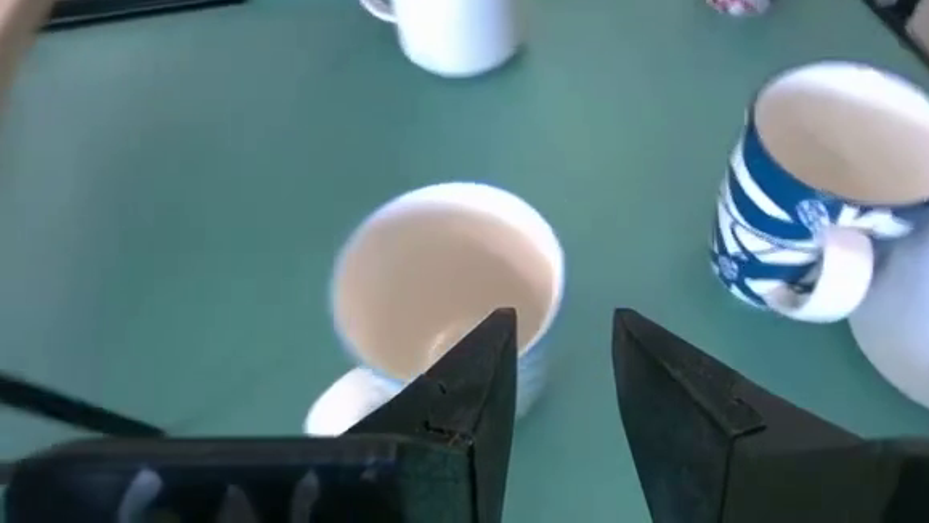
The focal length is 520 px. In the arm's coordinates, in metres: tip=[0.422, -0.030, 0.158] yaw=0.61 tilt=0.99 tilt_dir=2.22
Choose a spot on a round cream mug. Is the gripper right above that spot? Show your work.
Round cream mug: pixel (450, 292)
Going straight down, the gripper lands at: (562, 490)
Gap right in the picture ≈ -0.047 m
Gap up in the picture ≈ 0.072 m
Picture right, in the arm's axes = (cos(yaw), sin(yaw)) = (cos(0.61), sin(0.61)) = (0.820, 0.573)
Picture up, in the arm's axes = (-sin(yaw), cos(yaw)) = (-0.573, 0.820)
Move = gap right * picture right + gap up * picture up = -0.047 * (0.820, 0.573) + 0.072 * (-0.573, 0.820) = (-0.080, 0.032) m
New position = tip + move = (0.422, -0.030) + (-0.080, 0.032) = (0.342, 0.002) m
Length of the move = sqrt((-0.080)^2 + 0.032^2) = 0.086 m
Lined up (within 0.02 m)? 0.086 >= 0.02, so no
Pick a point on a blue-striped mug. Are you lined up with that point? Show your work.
Blue-striped mug: pixel (835, 186)
Going straight down, the gripper lands at: (562, 490)
Gap right in the picture ≈ 0.113 m
Gap up in the picture ≈ 0.090 m
Picture right, in the arm's axes = (cos(yaw), sin(yaw)) = (cos(0.61), sin(0.61)) = (0.820, 0.573)
Picture up, in the arm's axes = (-sin(yaw), cos(yaw)) = (-0.573, 0.820)
Move = gap right * picture right + gap up * picture up = 0.113 * (0.820, 0.573) + 0.090 * (-0.573, 0.820) = (0.041, 0.139) m
New position = tip + move = (0.422, -0.030) + (0.041, 0.139) = (0.463, 0.109) m
Length of the move = sqrt(0.041^2 + 0.139^2) = 0.145 m
Lined up (within 0.02 m)? 0.145 >= 0.02, so no
